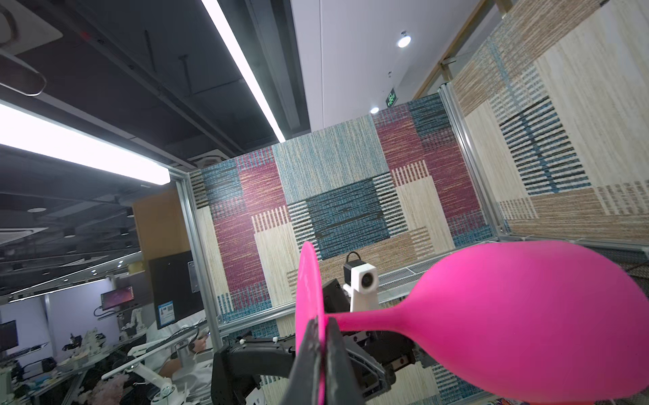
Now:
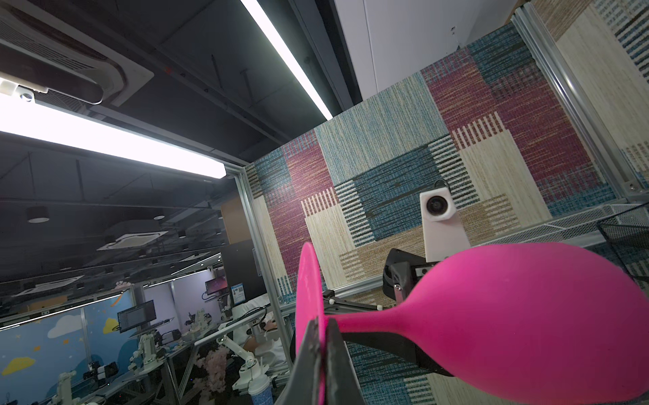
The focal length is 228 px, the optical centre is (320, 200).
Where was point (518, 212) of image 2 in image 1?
[434, 242]
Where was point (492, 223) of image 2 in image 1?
[415, 249]
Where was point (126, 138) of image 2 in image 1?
[49, 131]
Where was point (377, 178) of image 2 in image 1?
[328, 202]
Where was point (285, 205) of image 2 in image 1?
[233, 219]
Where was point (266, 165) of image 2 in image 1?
[215, 175]
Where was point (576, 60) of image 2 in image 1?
[476, 134]
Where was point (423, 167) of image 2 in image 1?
[367, 197]
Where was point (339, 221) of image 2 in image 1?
[289, 239]
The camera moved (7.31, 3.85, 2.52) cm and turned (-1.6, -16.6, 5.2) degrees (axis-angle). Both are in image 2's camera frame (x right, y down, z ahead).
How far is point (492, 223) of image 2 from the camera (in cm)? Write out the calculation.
In image 1: (415, 249)
Lens distortion: small
Without the rotation = (415, 249) rotated by (1.6, 16.6, -5.2) degrees = (510, 237)
Parallax in x = 510 - 492 = 18 px
Pixels from centre = 510 - 320 = 190 px
Depth = (focal length * move right - pixels from centre * move ahead) / parallax = (228 * 7.31 - 190 * 2.52) / 18 = (1666.68 - 478.8) / 18 = 1187.88 / 18 = 66.0 cm
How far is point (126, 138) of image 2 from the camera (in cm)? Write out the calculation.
In image 1: (49, 131)
Lens distortion: small
Without the rotation = (49, 131) rotated by (1.6, 16.6, -5.2) degrees = (165, 158)
Parallax in x = 165 - 126 = 39 px
Pixels from centre = 165 - 320 = -155 px
Depth = (focal length * move right - pixels from centre * move ahead) / parallax = (228 * 7.31 - (-155) * 2.52) / 39 = (1666.68 - (-390.6)) / 39 = 2057.28 / 39 = 52.8 cm
